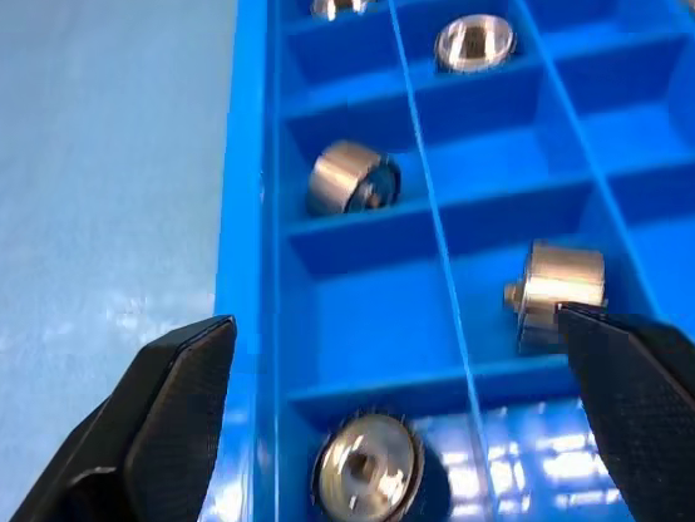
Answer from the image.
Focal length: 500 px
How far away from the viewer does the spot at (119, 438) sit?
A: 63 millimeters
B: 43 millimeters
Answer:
A
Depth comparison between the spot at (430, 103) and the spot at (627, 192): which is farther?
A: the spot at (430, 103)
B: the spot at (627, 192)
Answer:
A
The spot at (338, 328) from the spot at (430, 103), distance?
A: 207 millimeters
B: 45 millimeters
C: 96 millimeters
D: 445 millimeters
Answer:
C
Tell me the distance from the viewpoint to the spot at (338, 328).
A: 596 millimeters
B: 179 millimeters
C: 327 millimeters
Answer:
B
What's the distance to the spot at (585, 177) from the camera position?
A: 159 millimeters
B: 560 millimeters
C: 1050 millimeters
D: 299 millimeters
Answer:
A
